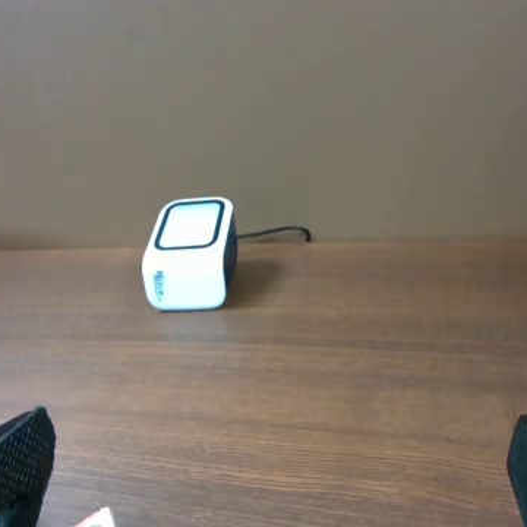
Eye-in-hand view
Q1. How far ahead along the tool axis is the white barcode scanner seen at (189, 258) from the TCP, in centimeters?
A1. 38.2 cm.

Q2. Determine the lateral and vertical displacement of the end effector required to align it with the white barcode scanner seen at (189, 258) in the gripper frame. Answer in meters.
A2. 0.099 m left; 0.132 m down.

